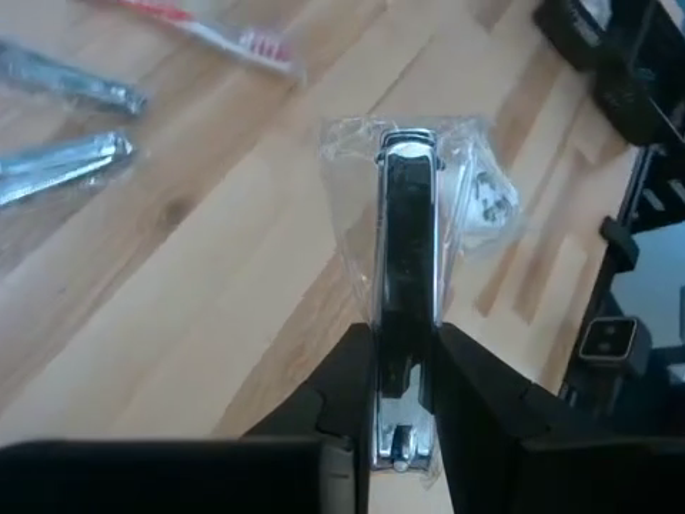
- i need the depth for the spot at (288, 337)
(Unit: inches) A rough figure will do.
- 12 inches
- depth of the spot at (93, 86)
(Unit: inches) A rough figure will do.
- 11 inches
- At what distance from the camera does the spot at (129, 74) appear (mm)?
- 293 millimeters
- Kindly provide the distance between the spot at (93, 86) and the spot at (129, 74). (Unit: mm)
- 24 millimeters
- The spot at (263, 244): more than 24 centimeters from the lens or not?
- yes
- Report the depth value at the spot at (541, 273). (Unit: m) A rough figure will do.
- 0.42 meters
